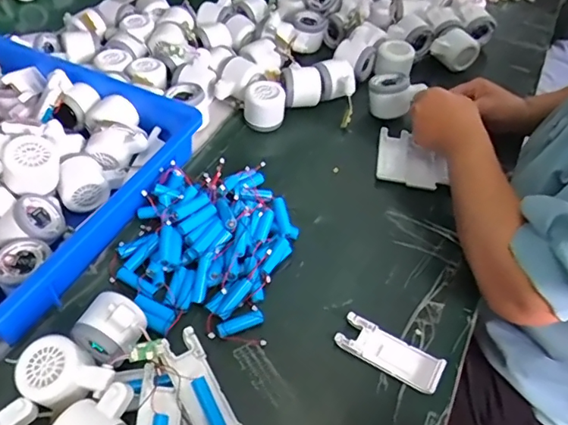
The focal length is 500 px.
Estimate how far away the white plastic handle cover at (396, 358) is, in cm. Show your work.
Endpoints: (337, 332), (437, 385)
True size ~ 11.5 cm
Size in the image = sqrt((437 - 337)**2 + (385 - 332)**2) = 113 px
Distance = focal length * true size / size in the image = 500 * 11.5 / 113 = 50.9 cm
